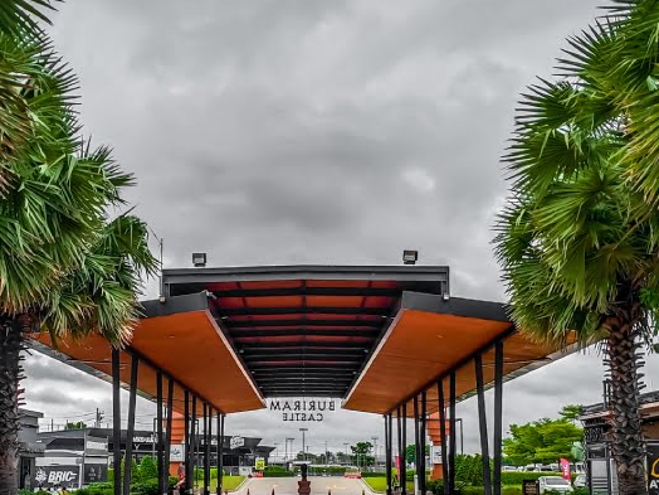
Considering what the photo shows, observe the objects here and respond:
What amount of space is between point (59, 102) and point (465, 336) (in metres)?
11.2

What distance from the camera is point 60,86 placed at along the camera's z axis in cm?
1242

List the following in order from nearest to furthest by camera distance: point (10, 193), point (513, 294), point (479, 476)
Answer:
1. point (10, 193)
2. point (513, 294)
3. point (479, 476)

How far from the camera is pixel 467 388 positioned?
32300 millimetres

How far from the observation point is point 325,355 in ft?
96.6

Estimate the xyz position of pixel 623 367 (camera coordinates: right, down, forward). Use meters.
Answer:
(4.75, 1.94, 13.65)

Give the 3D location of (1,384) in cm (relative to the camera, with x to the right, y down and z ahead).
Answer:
(-575, 241, 1451)

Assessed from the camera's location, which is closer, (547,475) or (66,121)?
(66,121)

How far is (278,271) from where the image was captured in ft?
58.5

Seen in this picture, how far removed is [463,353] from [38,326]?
11.5 meters

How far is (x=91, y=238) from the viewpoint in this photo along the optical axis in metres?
13.0

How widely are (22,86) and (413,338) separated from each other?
42.4 ft

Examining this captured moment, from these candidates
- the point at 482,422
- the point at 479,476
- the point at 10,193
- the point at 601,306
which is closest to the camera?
the point at 10,193

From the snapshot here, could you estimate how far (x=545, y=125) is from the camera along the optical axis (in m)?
12.0

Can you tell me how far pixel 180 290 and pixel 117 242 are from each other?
108 inches

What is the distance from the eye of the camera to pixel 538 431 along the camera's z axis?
74.8 metres

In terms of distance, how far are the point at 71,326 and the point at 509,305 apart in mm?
8435

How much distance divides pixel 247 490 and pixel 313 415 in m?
6.19

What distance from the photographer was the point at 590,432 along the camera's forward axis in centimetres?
2647

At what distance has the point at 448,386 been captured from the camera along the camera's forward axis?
3140cm

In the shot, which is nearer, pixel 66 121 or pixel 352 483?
pixel 66 121

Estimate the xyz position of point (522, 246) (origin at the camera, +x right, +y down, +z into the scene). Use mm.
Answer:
(3497, -12, 15385)

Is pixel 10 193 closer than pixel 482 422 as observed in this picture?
Yes
